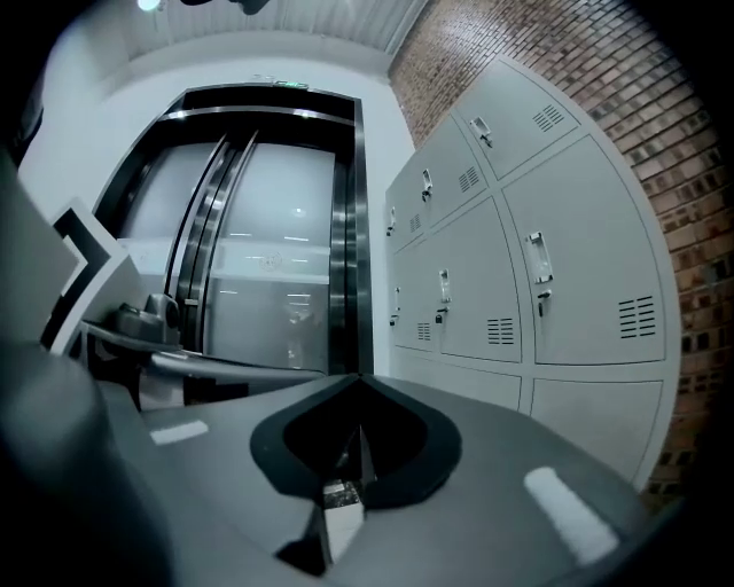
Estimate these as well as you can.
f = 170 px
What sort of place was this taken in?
Indoors, in a room with lockers
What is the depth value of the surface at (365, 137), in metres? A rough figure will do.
1.10 meters
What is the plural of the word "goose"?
The plural of "goose" is "geese".
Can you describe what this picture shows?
A wide-angle view over a dark gripper shows grey metal lockers against a brick wall, next to a double door with frosted panels in a dark frame.
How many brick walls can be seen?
There is one brick wall.
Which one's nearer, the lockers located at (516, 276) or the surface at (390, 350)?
The lockers located at (516, 276)
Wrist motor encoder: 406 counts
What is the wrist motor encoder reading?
The wrist motor encoder reads 406 counts.
